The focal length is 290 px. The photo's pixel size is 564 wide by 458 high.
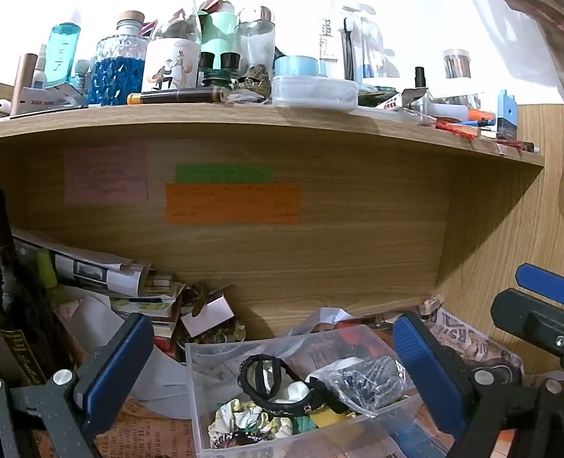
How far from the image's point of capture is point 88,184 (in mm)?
370

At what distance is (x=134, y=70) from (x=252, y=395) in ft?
1.131

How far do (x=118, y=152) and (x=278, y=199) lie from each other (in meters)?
0.259

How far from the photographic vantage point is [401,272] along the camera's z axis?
53.0cm

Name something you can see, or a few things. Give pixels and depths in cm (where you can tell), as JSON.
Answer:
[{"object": "dark wine bottle", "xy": [10, 287]}, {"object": "wooden shelf", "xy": [227, 127]}, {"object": "floral scrunchie", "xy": [246, 419], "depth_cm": 25.1}, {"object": "clear plastic box", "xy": [227, 457]}]

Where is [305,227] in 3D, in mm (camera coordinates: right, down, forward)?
(37, -3, 466)

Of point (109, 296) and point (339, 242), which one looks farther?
point (339, 242)

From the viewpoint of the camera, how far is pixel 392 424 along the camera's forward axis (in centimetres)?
25.5

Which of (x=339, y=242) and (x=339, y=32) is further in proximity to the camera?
(x=339, y=242)

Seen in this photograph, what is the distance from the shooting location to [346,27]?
1.136ft

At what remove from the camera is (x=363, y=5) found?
0.352 metres

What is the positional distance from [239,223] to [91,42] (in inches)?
15.62

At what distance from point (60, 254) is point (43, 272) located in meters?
0.031

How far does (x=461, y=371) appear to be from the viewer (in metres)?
0.067

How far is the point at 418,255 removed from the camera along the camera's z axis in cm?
52.9

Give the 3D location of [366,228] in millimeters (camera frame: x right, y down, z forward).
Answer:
(147, -1, 490)

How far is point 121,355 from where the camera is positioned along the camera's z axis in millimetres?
77

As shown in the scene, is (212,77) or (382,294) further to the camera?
(382,294)
